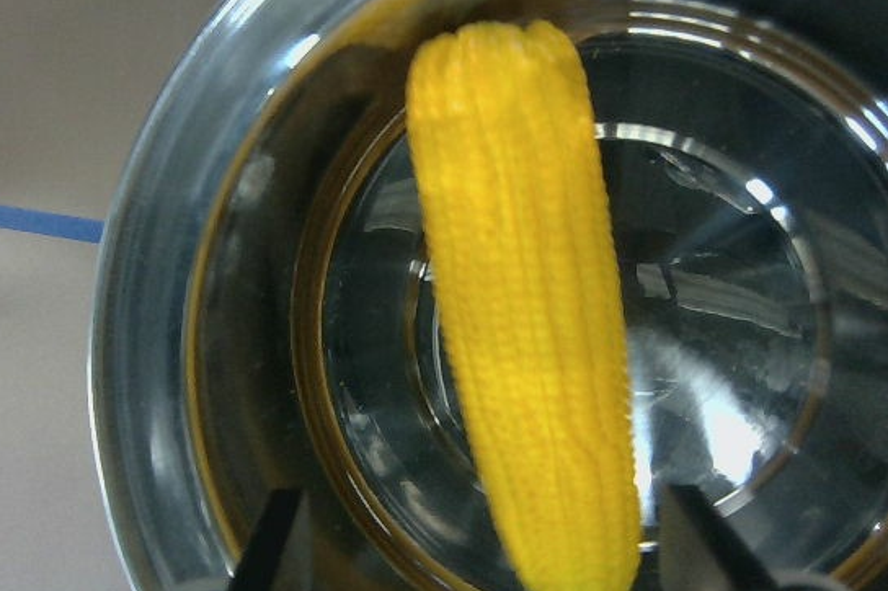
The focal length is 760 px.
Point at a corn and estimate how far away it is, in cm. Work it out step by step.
Location: (500, 110)
Edge pixels: (447, 346), (621, 316)
Span in pixels = √((621 - 447)² + (346 - 316)²) = 177 px
Real span ≈ 5.0 cm
Depth = focal length × real span / span in pixels = 760 × 5.0 / 177 = 21.5 cm
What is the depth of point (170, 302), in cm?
18.8
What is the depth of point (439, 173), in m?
0.202
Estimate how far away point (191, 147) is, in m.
0.182
